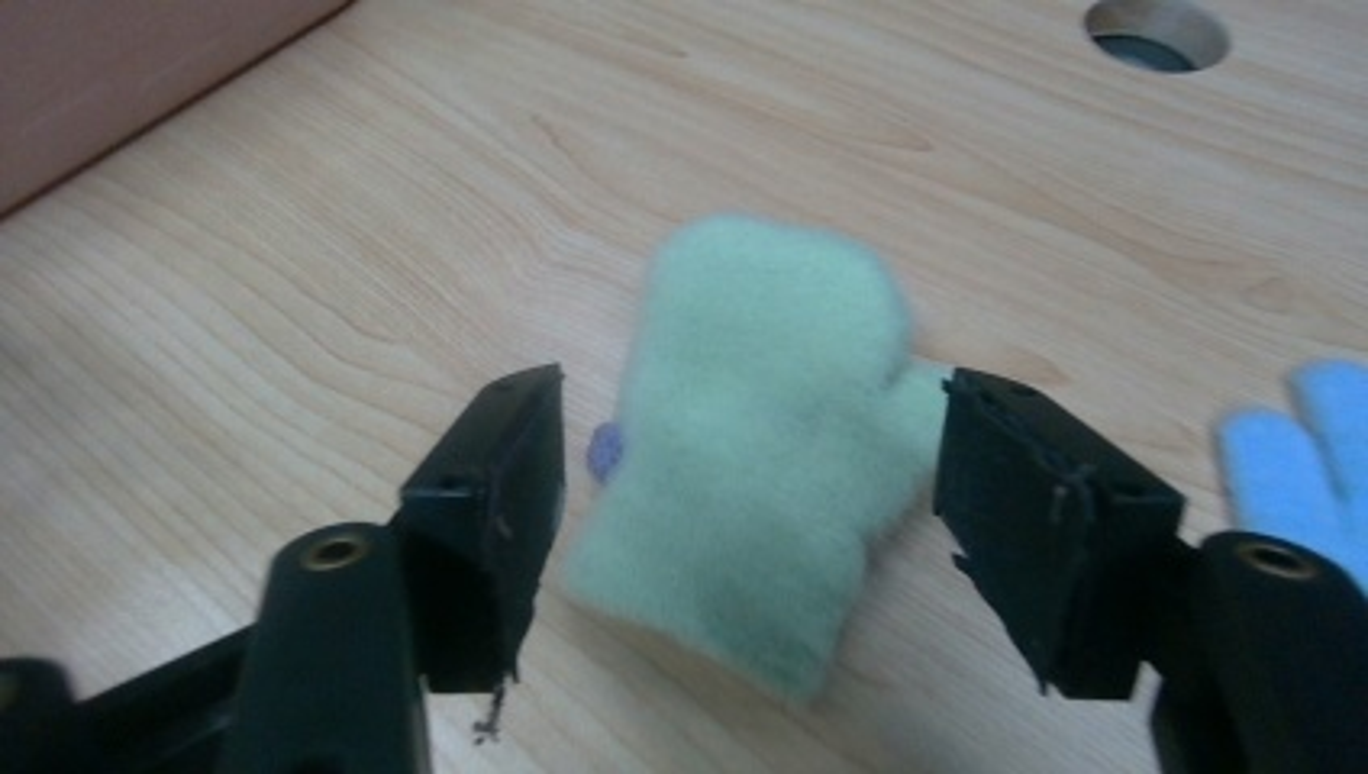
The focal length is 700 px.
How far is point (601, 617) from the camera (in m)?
0.16
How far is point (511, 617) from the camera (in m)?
0.08
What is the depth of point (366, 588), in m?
0.06
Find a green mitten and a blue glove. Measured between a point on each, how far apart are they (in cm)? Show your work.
Green mitten: pixel (782, 411), depth ~ 16.4 cm
Blue glove: pixel (1295, 459), depth ~ 16.4 cm
Offset in the image plane ~ 12.2 cm
Depth offset = 16.4 - 16.4 = 0.0 cm
Total distance = sqrt(offset in the image plane**2 + depth offset**2) = sqrt(12.2**2 + 0.0**2) = 12.2 cm
